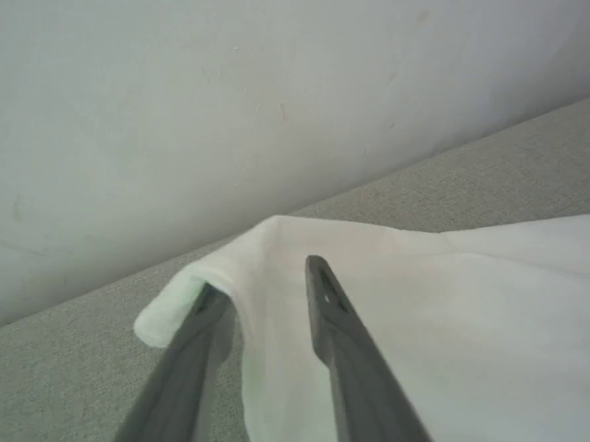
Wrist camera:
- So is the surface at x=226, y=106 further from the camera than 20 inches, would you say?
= no
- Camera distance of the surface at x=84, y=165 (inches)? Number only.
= 10.0
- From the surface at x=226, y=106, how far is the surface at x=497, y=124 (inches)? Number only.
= 13.3
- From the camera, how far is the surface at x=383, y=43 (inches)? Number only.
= 10.2
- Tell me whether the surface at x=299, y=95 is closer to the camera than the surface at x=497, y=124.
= yes
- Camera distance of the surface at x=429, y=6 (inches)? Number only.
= 9.7
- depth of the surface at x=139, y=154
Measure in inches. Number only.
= 10.4
